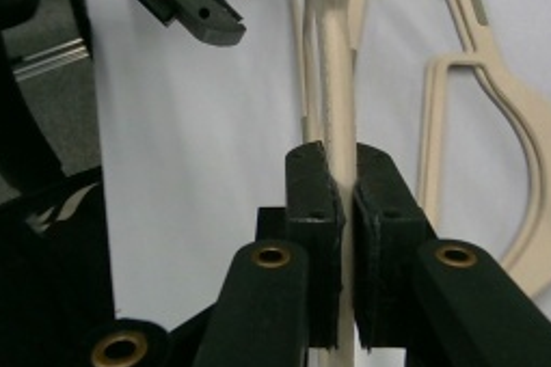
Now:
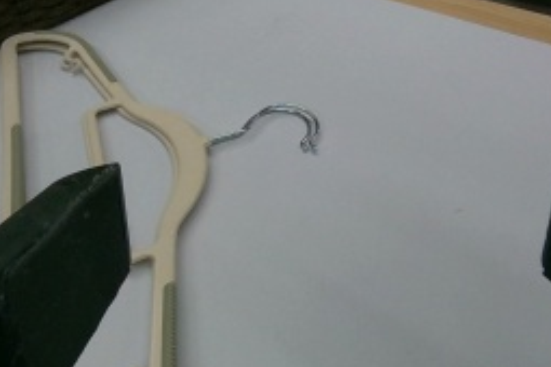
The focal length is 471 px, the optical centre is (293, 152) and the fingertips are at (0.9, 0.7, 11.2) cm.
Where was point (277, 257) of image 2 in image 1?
out of view
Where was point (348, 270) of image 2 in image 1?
out of view
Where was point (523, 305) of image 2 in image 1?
out of view
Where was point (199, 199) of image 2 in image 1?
out of view
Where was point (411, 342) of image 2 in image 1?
out of view
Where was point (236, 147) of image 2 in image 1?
out of view
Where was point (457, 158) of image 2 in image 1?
out of view
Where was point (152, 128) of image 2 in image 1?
[517, 121]
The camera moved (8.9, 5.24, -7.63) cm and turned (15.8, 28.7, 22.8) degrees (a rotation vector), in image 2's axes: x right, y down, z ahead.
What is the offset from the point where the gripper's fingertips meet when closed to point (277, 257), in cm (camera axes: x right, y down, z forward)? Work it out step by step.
Same point in image 1: out of view, so can't triangulate
Depth by eye ≈ 26.0 cm
Right of the camera = (x − centre x) × depth ÷ focal length = (277 − 293) × 26.0 ÷ 471 = -0.9 cm
Down from the camera = (y − centre y) × depth ÷ focal length = (257 − 152) × 26.0 ÷ 471 = 5.8 cm
From the fingertips = (right, down, depth) − fingertips = (-0.9, 5.8, 26.0) − (0.9, 0.7, 11.2) = (-1.8, 5.1, 14.8) cm
If I closed now, would that point be between the fingertips? no
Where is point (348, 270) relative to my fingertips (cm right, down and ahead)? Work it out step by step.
Same point in image 1: out of view, so can't triangulate
Depth by eye ≈ 25.3 cm
Right of the camera = (x − centre x) × depth ÷ focal length = (348 − 293) × 25.3 ÷ 471 = 3.0 cm
Down from the camera = (y − centre y) × depth ÷ focal length = (270 − 152) × 25.3 ÷ 471 = 6.3 cm
From the fingertips = (right, down, depth) − fingertips = (3.0, 6.3, 25.3) − (0.9, 0.7, 11.2) = (2.1, 5.6, 14.1) cm
If I closed now, would that point be between the fingertips? no
